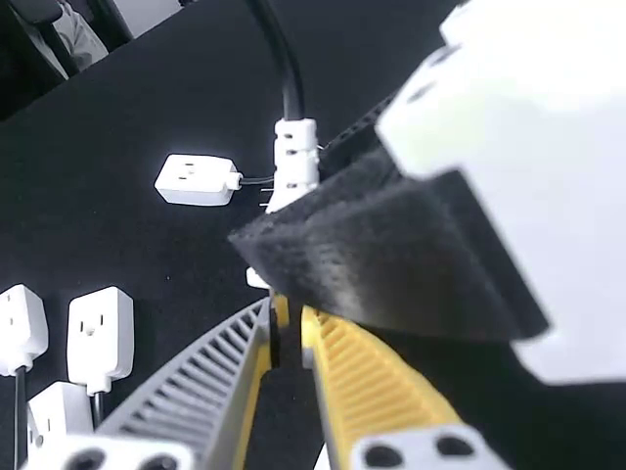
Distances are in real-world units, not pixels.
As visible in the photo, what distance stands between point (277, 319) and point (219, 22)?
36.9 cm

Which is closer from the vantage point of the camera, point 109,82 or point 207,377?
point 207,377

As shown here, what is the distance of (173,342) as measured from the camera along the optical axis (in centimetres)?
24.7

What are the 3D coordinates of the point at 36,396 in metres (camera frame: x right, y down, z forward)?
(-0.132, 0.083, 0.222)

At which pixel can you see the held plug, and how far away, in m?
(293, 163), 0.102 m

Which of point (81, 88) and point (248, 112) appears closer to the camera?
point (248, 112)

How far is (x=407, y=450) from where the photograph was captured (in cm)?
7.1

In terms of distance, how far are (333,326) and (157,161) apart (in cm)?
25.6

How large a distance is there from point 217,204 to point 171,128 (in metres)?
0.095

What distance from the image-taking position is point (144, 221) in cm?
29.9

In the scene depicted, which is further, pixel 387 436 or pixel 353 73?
pixel 353 73

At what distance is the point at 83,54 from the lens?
75.9 centimetres

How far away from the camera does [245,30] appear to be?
39.6 centimetres

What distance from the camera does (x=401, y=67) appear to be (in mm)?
333

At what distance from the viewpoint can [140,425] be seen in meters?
0.079

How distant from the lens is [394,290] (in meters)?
0.083

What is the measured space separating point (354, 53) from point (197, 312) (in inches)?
9.12

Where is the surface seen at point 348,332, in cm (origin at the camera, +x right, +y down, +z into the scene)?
(1.1, 2.5, 10.8)
